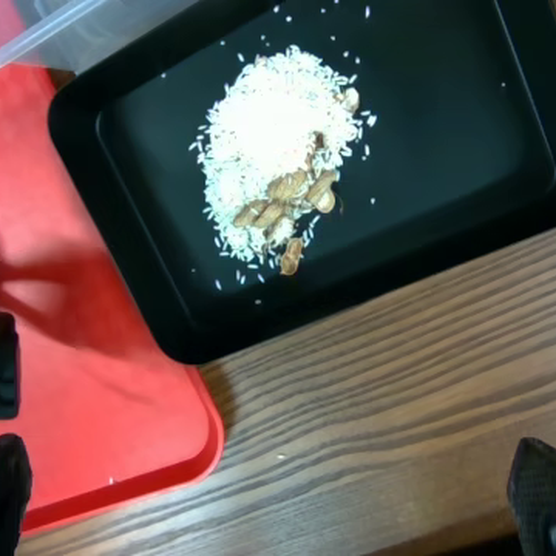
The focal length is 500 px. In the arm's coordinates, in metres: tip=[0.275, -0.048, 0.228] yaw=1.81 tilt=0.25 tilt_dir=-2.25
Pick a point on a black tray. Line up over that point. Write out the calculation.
Black tray: at (484, 169)
Going straight down, the gripper lands at: (326, 249)
Gap right in the picture ≈ 0.090 m
Gap up in the picture ≈ 0.051 m
Picture right, in the arm's axes = (cos(yaw), sin(yaw)) = (cos(1.81), sin(1.81)) = (-0.237, 0.972)
Picture up, in the arm's axes = (-sin(yaw), cos(yaw)) = (-0.972, -0.237)
Move = gap right * picture right + gap up * picture up = 0.090 * (-0.237, 0.972) + 0.051 * (-0.972, -0.237) = (-0.071, 0.075) m
Target = tip + move = (0.275, -0.048) + (-0.071, 0.075) = (0.204, 0.027) m
Distance to move = sqrt((-0.071)^2 + 0.075^2) = 0.103 m
Already lined up (within 0.02 m)? 0.103 >= 0.02, so no
